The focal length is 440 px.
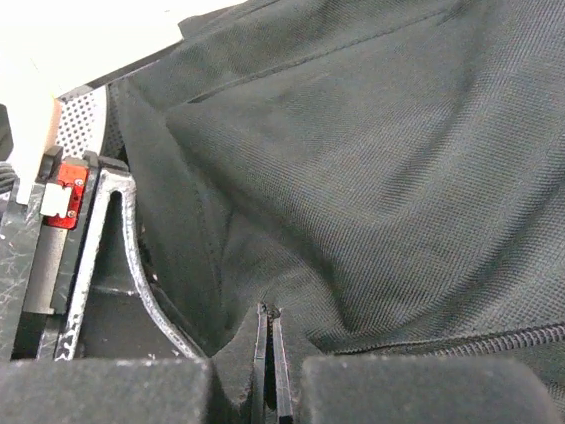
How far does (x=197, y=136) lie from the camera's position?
216 mm

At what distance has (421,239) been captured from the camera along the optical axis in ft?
0.488

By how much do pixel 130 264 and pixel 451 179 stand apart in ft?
0.373

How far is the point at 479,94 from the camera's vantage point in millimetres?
155

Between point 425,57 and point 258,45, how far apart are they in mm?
93

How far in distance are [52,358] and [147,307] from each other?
0.109 feet

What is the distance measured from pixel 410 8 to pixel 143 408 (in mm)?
215

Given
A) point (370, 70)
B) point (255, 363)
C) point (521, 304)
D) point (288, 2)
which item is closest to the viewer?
point (255, 363)

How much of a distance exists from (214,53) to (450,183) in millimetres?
154

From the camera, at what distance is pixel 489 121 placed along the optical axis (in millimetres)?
150

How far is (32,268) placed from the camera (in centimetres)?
13.1

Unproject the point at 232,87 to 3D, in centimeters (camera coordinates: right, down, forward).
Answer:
(-2.7, -6.6, 22.8)

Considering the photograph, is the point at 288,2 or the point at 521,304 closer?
the point at 521,304

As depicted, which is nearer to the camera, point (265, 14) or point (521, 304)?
point (521, 304)

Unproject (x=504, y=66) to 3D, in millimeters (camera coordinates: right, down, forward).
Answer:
(79, -52, 155)

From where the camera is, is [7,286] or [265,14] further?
[265,14]

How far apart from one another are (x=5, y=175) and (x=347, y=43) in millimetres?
159

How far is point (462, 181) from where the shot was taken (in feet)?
0.486

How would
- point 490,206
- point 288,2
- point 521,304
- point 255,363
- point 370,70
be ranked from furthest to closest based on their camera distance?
point 288,2
point 370,70
point 490,206
point 521,304
point 255,363

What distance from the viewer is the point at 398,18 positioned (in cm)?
20.4

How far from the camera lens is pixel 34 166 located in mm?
124

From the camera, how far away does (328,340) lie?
0.550 ft

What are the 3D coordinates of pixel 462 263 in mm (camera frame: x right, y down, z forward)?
(59, 17, 143)
